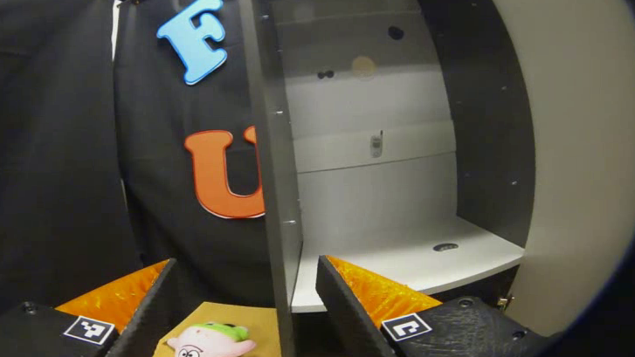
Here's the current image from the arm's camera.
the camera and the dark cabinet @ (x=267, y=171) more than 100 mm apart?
Yep
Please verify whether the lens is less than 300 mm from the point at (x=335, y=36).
Nope
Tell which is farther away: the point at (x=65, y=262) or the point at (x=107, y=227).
That's the point at (x=107, y=227).
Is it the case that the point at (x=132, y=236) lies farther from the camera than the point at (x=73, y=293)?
Yep
